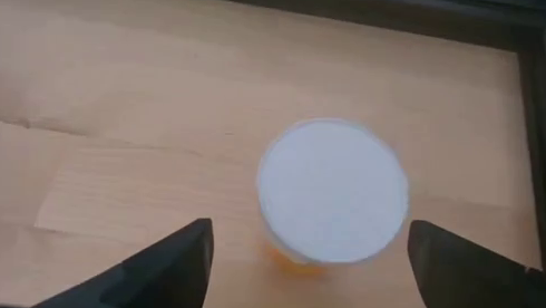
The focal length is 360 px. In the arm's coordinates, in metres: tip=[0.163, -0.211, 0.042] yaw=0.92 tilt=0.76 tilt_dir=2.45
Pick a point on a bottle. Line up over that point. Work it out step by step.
Bottle: pixel (333, 191)
Spot straight below the gripper: (314, 244)
Error right in the image ≈ 0.006 m
Error up in the image ≈ 0.016 m
Image right, in the arm's axes = (cos(yaw), sin(yaw)) = (cos(0.92), sin(0.92)) = (0.606, 0.796)
Image up, in the arm's axes = (-sin(yaw), cos(yaw)) = (-0.796, 0.606)
Move = error right × image right + error up × image up = 0.006 × (0.606, 0.796) + 0.016 × (-0.796, 0.606) = (-0.009, 0.014) m
Target = tip + move = (0.163, -0.211) + (-0.009, 0.014) = (0.154, -0.197) m
Distance to move = √((-0.009)² + 0.014²) = 0.017 m
Already lined up (within 0.02 m)? 0.017 < 0.02, so yes
